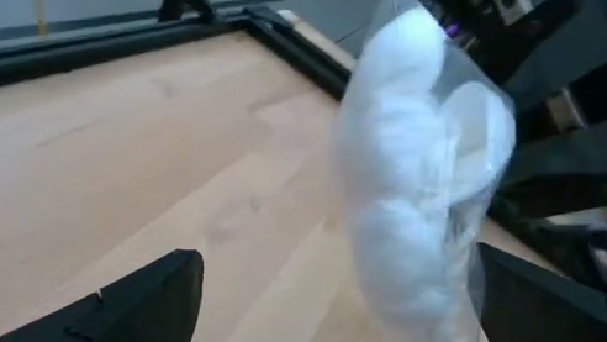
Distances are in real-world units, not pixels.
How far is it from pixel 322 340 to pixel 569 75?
0.22 metres

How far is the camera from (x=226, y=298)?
26.4 cm

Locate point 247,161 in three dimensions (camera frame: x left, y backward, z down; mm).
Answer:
(52, -373, -9)

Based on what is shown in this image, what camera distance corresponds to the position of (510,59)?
15.7 centimetres

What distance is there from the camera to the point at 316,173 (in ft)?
1.35

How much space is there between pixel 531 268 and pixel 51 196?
0.27 m

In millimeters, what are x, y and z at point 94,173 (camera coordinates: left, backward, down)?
(150, -284, 2)

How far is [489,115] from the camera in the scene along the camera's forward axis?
11.6 cm

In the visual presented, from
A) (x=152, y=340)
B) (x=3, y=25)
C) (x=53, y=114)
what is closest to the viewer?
(x=152, y=340)

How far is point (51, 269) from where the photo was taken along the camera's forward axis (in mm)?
223

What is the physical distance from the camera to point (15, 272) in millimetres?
213

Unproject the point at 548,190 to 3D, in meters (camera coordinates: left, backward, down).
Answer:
(-0.092, -0.151, 0.007)

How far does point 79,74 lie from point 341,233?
0.27 metres

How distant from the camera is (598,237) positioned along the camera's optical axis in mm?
492

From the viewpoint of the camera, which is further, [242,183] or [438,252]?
[242,183]

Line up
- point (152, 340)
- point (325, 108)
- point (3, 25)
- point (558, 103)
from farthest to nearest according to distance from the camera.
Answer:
point (3, 25) → point (325, 108) → point (558, 103) → point (152, 340)

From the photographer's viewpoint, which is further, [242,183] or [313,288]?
[242,183]

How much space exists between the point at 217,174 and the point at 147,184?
62 millimetres

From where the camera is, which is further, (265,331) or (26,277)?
(265,331)

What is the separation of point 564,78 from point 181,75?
36.0 centimetres

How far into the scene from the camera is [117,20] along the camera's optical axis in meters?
2.04

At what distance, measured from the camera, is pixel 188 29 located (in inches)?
18.21

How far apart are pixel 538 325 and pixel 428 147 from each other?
5.0cm
